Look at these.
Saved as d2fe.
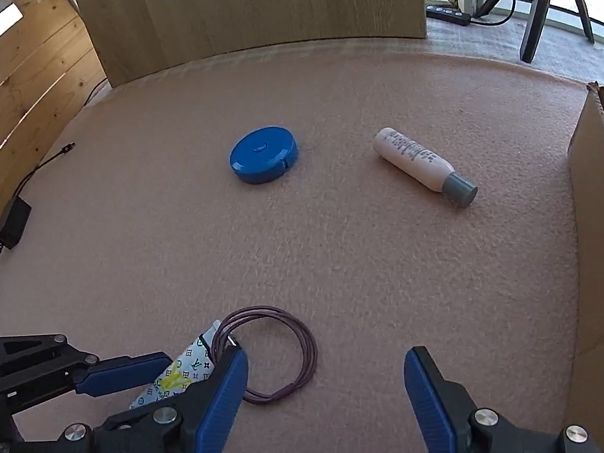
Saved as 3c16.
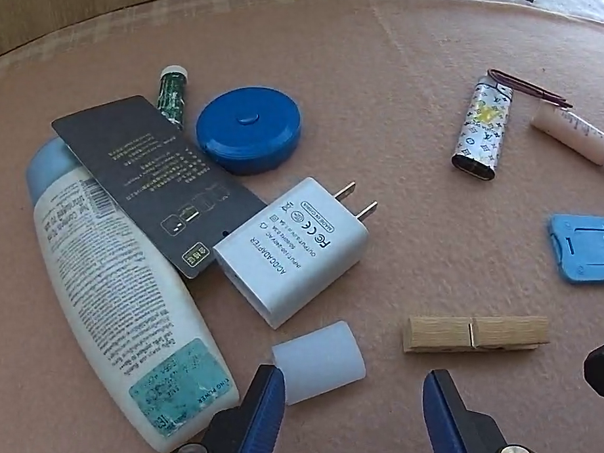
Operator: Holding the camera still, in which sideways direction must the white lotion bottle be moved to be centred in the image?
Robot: right
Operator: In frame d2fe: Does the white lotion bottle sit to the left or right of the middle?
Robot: right
